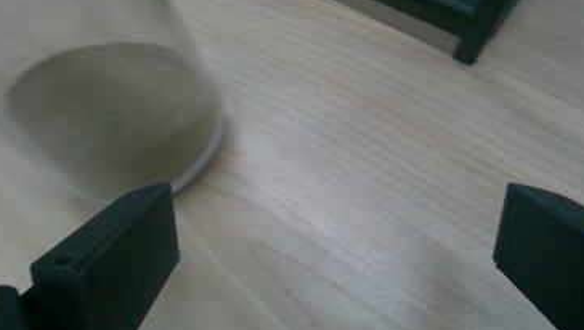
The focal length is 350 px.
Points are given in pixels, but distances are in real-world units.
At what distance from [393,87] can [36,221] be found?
0.382 ft

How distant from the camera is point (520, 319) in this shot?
0.266 ft

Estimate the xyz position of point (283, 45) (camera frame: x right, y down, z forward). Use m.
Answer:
(-0.003, -0.044, 0.131)

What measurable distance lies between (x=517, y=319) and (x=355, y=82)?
0.083 m

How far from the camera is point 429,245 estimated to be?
9.2 cm

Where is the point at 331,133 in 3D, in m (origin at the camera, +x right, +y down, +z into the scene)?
(0.013, -0.010, 0.110)

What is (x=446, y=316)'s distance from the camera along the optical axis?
8.3 cm

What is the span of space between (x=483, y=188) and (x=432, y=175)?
0.015 m

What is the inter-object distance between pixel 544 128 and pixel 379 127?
53mm

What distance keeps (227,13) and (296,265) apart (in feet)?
0.338

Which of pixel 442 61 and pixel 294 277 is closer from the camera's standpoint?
pixel 294 277

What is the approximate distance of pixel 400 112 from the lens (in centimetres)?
11.3

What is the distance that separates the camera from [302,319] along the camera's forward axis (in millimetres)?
85

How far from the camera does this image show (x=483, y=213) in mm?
95

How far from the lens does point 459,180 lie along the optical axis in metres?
0.101

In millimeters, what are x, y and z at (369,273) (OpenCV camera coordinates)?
(20, 28, 89)

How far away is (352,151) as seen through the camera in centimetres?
10.7

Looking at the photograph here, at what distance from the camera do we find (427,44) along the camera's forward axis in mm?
127

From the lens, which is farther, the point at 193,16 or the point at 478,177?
the point at 193,16

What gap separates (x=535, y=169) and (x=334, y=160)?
0.060 m
